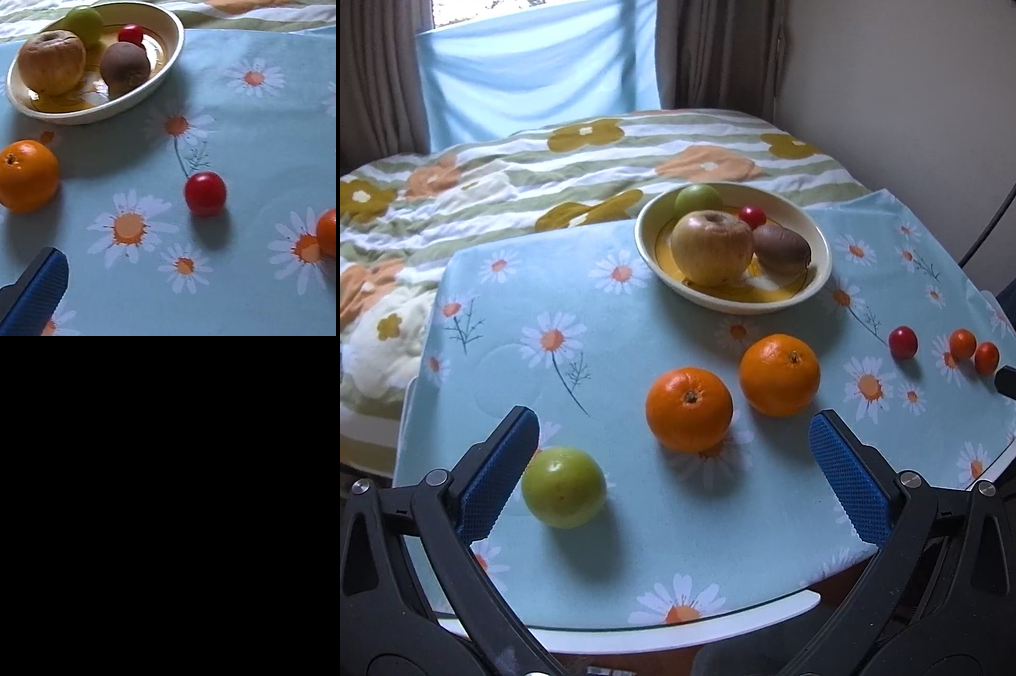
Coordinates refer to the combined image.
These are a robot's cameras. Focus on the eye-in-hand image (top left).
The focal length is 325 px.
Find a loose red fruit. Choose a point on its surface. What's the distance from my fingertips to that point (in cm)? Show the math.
Where the fingertips would meet: pixel (204, 249), depth: about 12.9 cm
Loose red fruit: pixel (205, 192), depth: about 22.4 cm
Ahead = object depth - fingertip depth = 22.4 - 12.9 = 9.5 cm
Right of the fingertips: about 0.2 cm
Down from the fingertips: about -1.4 cm
Distance = sqrt(ahead^2 + right^2 + down^2) = sqrt(9.5^2 + 0.2^2 + (-1.4)^2) = 9.6 cm
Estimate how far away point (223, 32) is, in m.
0.372
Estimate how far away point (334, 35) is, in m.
0.378
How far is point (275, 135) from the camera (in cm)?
28.0
